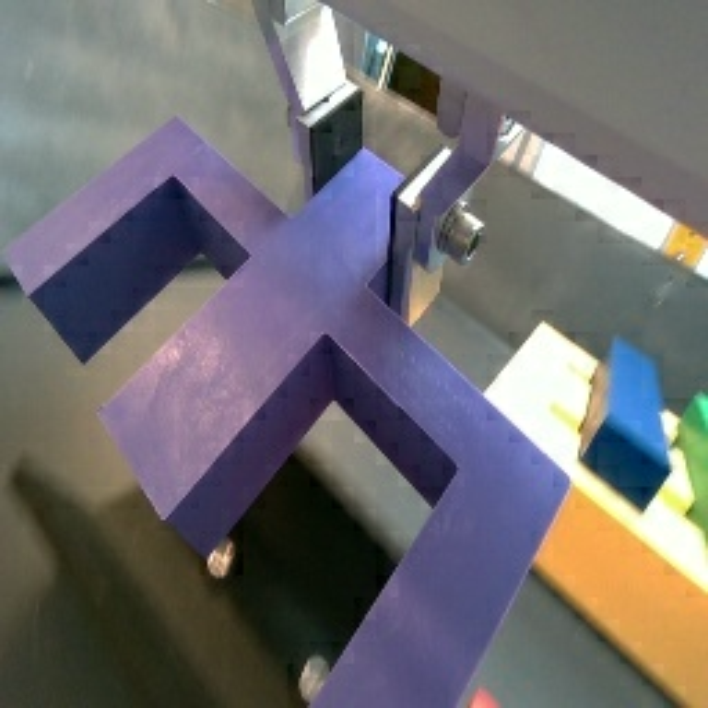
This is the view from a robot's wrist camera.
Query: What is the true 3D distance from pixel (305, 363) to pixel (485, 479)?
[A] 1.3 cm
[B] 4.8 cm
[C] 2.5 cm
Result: [B]
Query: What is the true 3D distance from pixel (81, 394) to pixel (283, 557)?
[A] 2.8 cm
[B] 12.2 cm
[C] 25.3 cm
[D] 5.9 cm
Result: [B]
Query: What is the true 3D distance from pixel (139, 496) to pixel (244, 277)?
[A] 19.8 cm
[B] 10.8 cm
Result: [B]
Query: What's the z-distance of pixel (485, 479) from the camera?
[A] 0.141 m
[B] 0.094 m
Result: [B]
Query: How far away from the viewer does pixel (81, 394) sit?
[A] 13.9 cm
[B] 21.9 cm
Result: [B]
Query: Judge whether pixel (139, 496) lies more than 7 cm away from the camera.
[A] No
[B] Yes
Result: [B]
